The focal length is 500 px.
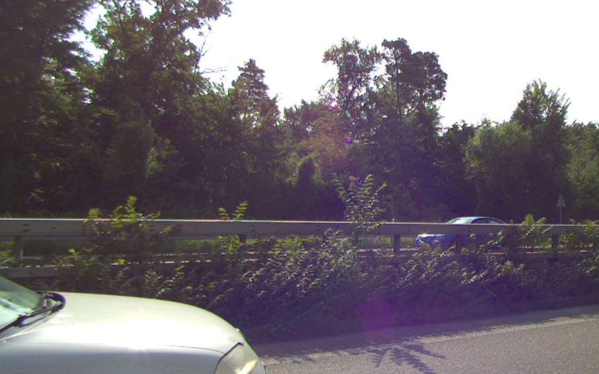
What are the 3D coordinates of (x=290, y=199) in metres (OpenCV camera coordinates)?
(-0.55, 0.83, 35.60)

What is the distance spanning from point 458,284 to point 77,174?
93.4ft

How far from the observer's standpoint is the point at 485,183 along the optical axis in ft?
130

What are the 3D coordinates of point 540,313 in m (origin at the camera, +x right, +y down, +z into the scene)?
(3.71, 1.87, 7.21)

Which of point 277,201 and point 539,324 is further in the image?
point 277,201

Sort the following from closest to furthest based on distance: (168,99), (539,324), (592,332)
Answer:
(592,332) → (539,324) → (168,99)

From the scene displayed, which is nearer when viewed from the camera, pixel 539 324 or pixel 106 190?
pixel 539 324

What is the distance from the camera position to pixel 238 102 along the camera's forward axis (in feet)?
128

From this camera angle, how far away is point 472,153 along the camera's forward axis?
4011 centimetres

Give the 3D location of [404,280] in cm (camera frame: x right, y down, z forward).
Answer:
(152, 131, 706)

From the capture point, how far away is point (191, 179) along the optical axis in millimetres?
37924

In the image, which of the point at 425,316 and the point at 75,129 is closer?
the point at 425,316

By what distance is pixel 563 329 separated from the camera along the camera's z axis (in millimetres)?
6080

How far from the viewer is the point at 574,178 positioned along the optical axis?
5143cm

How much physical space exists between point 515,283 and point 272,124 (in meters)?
34.8

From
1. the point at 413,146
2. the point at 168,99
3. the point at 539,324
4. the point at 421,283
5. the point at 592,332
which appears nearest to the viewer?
the point at 592,332

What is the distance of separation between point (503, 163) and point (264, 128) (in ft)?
62.8

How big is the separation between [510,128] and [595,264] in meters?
33.6

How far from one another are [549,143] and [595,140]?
118 feet

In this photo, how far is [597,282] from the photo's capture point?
8750 mm

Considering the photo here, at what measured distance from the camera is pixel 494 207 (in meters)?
41.6

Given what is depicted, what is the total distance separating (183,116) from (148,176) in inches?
288

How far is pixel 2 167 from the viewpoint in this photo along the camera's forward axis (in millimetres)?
30518
